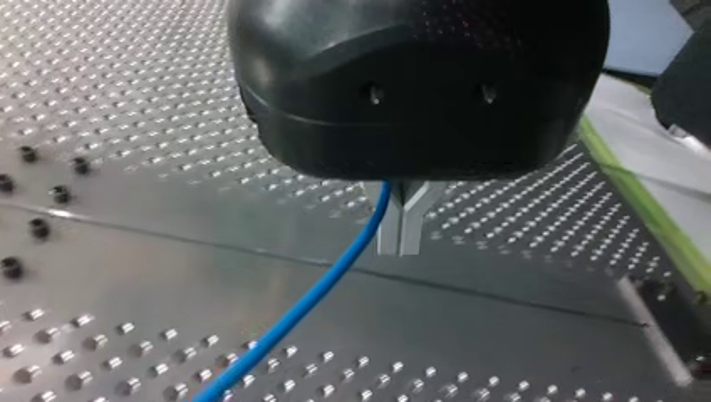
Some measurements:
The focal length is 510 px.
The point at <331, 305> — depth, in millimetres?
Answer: 298 millimetres from the camera.
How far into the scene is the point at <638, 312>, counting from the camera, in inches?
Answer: I'd estimate 15.6 inches.
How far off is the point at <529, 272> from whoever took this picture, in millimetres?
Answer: It's 390 millimetres away.
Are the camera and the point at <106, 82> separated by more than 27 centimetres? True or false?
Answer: True.
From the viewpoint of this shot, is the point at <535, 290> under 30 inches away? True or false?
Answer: True.
